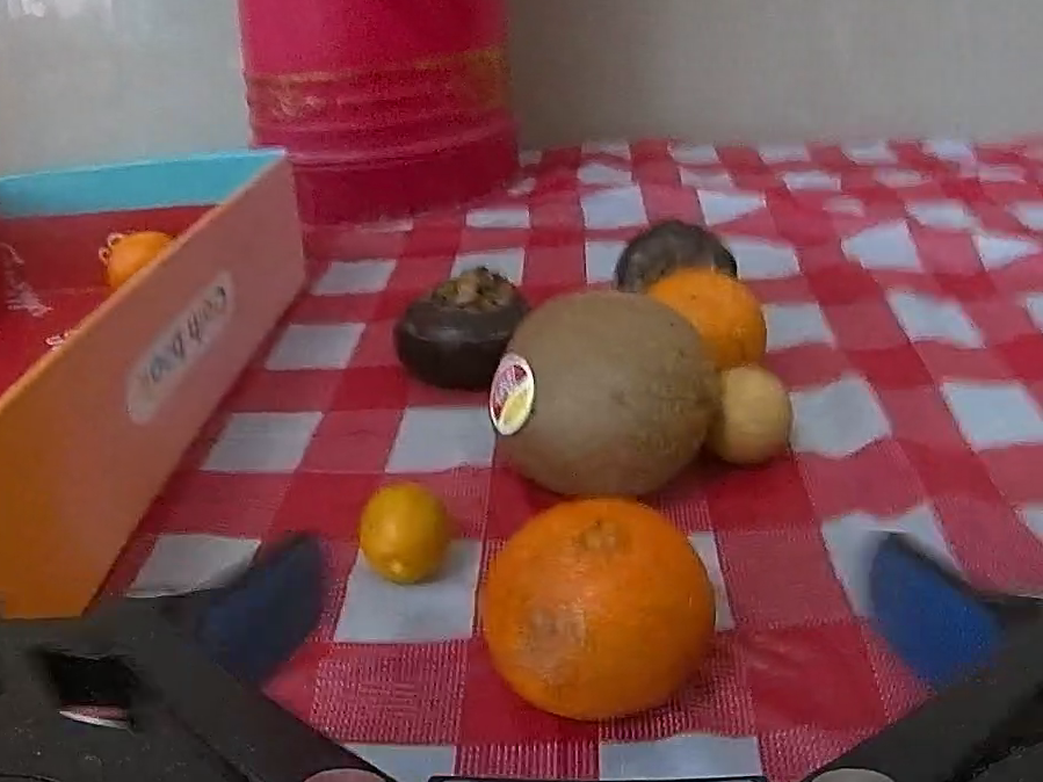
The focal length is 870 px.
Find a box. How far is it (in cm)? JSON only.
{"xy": [53, 434], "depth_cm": 16.1}
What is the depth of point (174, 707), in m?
0.069
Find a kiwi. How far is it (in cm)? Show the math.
Location: (608, 391)
Edge pixels: (492, 391), (718, 395)
Size in the image = sqrt((718 - 492)^2 + (395 - 391)^2) = 226 px
Real size ≈ 5.3 cm
Depth = focal length * real size / size in the image = 870 * 5.3 / 226 = 20.4 cm
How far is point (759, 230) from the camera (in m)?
0.373
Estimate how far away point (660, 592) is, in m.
0.141
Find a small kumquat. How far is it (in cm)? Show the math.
Location: (403, 531)
Edge pixels: (406, 483), (406, 585)
Size in the image = 585 - 483 = 102 px
Real size ≈ 2.2 cm
Depth = focal length * real size / size in the image = 870 * 2.2 / 102 = 18.8 cm
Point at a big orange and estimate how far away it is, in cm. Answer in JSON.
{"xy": [595, 609], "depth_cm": 13.7}
